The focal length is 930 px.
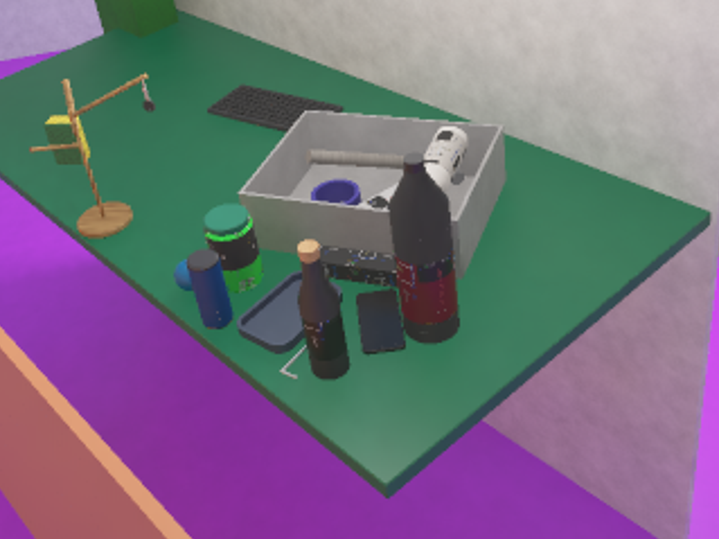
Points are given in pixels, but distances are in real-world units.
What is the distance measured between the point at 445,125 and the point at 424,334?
1.558 ft

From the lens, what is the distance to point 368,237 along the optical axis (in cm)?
158.7

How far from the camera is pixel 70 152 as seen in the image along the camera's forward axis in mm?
1810

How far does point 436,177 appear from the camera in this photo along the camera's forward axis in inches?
62.26

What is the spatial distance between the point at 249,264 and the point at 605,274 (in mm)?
583

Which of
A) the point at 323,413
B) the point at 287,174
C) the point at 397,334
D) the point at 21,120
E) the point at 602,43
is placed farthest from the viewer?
the point at 21,120

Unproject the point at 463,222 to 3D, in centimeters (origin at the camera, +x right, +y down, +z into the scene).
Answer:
(16.8, -7.8, 152.7)

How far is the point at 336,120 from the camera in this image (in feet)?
5.987

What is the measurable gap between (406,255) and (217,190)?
0.639m

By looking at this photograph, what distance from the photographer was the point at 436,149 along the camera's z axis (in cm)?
162.5

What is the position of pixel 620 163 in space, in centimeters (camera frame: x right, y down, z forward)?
(47.5, -19.5, 172.3)

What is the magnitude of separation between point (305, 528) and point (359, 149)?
1.020m

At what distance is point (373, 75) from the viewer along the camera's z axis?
2138mm

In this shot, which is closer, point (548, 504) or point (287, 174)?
point (287, 174)

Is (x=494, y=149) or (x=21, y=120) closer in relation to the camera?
(x=494, y=149)

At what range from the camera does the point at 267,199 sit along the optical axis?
63.68 inches

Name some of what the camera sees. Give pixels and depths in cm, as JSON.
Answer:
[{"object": "tray", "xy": [276, 316], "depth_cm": 154.4}, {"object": "bottle", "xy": [321, 316], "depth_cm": 134.4}, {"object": "keyboard", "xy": [267, 107], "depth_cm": 209.3}, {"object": "box", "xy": [359, 267], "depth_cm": 157.0}]

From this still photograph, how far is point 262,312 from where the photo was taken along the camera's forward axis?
61.29 inches
